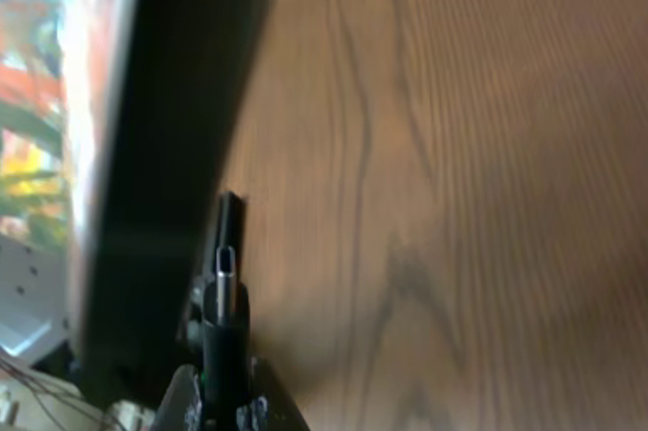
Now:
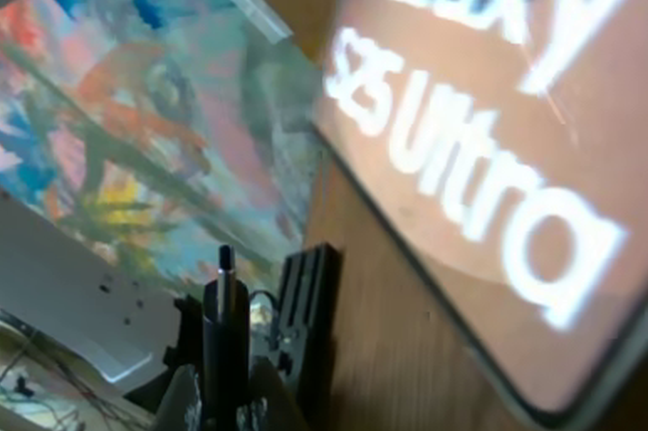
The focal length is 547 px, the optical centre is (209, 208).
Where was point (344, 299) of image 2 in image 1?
[250, 244]
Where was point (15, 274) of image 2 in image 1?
out of view
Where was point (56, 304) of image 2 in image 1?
out of view
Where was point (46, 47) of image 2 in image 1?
out of view
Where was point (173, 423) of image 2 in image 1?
on the gripper
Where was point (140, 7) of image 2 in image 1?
out of view
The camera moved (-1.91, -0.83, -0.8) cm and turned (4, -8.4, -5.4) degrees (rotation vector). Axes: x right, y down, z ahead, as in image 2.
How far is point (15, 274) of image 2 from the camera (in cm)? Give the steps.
Same point in image 1: out of view, so can't triangulate
Estimated depth: about 33.9 cm
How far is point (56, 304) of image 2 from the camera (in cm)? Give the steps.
Same point in image 1: out of view, so can't triangulate
Estimated depth: about 35.2 cm
